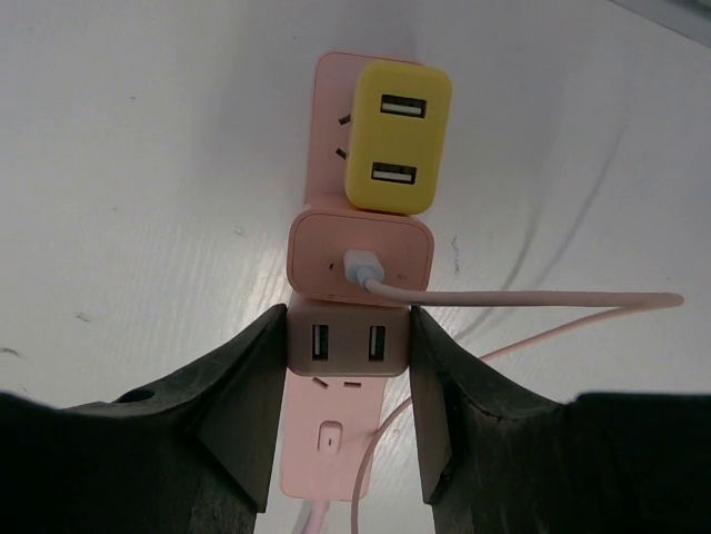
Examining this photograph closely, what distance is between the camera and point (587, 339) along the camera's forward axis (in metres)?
0.22

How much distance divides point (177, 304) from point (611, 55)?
223mm

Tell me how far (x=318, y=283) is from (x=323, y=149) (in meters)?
0.06

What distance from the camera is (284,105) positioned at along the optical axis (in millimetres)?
183

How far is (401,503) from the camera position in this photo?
0.25 metres

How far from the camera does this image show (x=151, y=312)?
20.9cm

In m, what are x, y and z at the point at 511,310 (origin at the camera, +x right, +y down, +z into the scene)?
(0.073, 0.023, 0.216)

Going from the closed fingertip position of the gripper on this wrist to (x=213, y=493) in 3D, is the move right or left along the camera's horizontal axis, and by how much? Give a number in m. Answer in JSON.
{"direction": "left", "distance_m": 0.021}

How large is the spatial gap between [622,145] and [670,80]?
0.104 ft

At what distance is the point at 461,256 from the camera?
0.20 m

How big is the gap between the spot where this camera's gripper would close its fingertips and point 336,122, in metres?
0.07

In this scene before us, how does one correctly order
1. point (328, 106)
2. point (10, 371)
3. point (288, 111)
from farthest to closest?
point (10, 371)
point (288, 111)
point (328, 106)

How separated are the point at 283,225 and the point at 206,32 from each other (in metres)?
0.08

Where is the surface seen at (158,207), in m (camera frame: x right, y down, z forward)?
(-0.092, -0.026, 0.194)

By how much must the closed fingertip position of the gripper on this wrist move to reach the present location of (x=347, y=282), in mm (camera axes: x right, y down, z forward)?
(0, -13, -20)

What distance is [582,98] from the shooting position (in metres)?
0.19

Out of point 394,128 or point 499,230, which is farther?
point 499,230

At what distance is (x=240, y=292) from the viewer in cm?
20.7

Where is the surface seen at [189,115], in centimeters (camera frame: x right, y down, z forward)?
(-7.4, -6.3, 18.3)

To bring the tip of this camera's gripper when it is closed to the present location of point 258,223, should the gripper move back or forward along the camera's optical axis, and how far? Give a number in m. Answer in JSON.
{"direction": "forward", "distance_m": 0.049}

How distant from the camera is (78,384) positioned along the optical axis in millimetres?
219

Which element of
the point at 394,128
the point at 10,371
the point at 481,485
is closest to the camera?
the point at 481,485

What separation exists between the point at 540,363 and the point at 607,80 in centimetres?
13.6

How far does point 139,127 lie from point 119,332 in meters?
0.10

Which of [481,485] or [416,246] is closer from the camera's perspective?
[481,485]

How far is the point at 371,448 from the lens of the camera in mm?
201

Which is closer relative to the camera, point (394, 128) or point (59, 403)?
point (394, 128)
